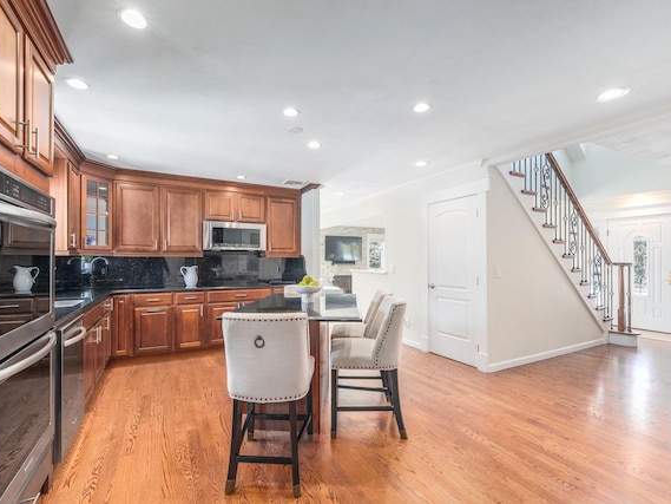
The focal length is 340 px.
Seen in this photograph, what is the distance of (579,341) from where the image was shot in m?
4.82

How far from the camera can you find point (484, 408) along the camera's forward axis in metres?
2.90

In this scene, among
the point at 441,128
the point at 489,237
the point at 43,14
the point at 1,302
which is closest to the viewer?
the point at 1,302

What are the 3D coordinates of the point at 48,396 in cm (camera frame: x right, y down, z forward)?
(-148, 74, 172)

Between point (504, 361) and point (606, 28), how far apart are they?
3295 millimetres

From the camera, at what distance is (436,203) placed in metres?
4.54

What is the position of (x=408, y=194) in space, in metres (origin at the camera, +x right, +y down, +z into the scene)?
(1.06, -0.85, 5.08)

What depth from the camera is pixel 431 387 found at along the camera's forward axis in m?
3.35

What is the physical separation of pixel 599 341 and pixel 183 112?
603 centimetres

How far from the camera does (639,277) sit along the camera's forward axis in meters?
6.14

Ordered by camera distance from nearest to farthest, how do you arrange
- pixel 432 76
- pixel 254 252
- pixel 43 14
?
pixel 43 14, pixel 432 76, pixel 254 252

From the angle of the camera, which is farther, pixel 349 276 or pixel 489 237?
pixel 349 276

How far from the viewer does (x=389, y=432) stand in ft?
8.13

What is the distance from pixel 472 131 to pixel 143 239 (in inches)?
159

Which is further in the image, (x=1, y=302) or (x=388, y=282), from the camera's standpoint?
(x=388, y=282)

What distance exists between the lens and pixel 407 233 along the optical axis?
16.6ft

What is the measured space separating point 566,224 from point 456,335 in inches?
99.4

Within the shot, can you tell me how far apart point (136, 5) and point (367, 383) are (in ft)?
10.7

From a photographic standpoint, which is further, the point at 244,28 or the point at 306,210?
the point at 306,210

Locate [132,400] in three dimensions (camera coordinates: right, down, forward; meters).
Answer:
(-1.78, 1.30, 2.94)

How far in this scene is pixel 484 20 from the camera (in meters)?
1.63

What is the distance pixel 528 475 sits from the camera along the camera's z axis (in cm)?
202

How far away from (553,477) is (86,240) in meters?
4.77
